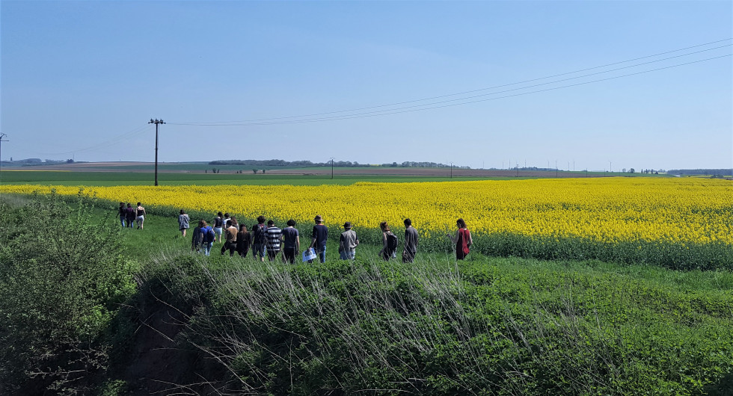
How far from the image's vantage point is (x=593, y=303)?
8.41 meters

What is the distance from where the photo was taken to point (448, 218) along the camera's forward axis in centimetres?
2523

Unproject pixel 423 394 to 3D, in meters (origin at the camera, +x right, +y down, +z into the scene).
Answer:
(0.80, 2.77, 7.08)

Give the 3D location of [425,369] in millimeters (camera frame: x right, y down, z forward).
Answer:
(857, 2505, 7352)

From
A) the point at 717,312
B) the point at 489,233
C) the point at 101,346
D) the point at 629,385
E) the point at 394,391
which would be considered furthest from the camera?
the point at 489,233

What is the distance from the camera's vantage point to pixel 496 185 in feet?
182

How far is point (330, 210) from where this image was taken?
95.2ft

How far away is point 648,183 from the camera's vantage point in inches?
2603

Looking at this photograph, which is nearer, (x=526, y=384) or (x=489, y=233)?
(x=526, y=384)

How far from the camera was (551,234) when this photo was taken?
1975cm

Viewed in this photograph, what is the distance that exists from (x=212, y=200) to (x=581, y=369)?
3330 centimetres

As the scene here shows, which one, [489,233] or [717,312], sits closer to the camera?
[717,312]

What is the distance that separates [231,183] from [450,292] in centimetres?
7304

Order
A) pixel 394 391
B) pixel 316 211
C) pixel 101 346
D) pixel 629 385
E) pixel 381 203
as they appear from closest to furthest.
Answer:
pixel 629 385, pixel 394 391, pixel 101 346, pixel 316 211, pixel 381 203

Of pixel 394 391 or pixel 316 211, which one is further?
pixel 316 211

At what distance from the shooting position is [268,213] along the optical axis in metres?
29.1

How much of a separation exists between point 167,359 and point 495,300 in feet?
26.7

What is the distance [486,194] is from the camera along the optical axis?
40.8 metres

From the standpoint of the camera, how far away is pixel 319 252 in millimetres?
14586

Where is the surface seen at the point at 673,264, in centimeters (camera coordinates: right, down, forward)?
(975, 213, 1600)

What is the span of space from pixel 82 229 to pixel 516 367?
1319cm

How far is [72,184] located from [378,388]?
72.0 meters

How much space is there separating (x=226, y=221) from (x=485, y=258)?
9353mm
